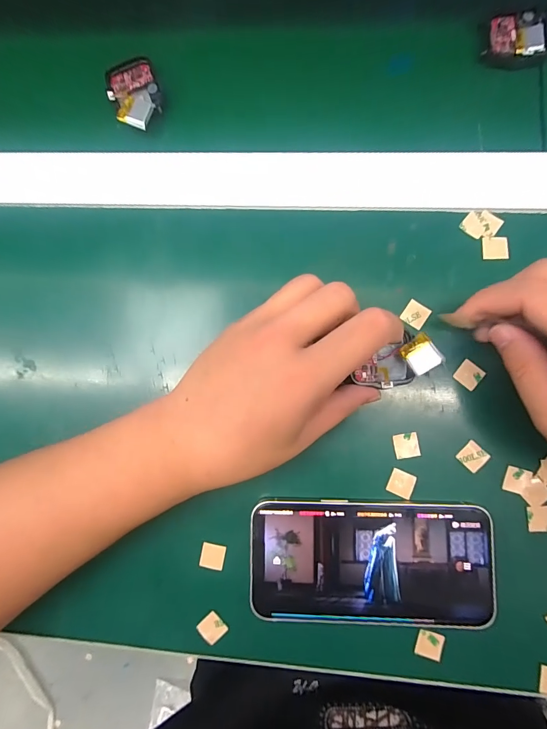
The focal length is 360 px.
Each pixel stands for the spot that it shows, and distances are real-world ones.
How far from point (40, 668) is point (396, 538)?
1.236m

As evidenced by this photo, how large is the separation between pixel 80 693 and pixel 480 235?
4.613 ft

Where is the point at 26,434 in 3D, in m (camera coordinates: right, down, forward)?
(-0.170, 0.048, 0.249)

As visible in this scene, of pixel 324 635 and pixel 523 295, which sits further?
pixel 324 635

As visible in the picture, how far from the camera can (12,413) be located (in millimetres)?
248

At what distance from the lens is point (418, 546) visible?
21.9 centimetres

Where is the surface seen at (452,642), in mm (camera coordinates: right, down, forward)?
(110, 171, 221)

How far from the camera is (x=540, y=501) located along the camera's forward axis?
0.728 ft

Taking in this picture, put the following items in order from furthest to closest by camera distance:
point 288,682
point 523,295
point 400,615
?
point 288,682
point 400,615
point 523,295

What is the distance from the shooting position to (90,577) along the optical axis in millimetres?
224

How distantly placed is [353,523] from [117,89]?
0.343m

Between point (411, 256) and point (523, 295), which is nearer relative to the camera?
point (523, 295)

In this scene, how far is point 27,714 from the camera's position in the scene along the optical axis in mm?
1028

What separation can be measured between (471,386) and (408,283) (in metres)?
0.078

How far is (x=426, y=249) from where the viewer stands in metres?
0.239

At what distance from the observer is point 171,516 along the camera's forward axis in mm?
227

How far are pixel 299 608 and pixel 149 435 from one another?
141mm

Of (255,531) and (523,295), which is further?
(255,531)

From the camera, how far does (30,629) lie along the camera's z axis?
0.224 metres

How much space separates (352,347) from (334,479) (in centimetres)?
10.7

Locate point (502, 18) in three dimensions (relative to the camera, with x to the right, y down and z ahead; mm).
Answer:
(158, -238, 248)

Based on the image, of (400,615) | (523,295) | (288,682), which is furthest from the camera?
(288,682)

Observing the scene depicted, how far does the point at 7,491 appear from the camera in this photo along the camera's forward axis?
0.193 m
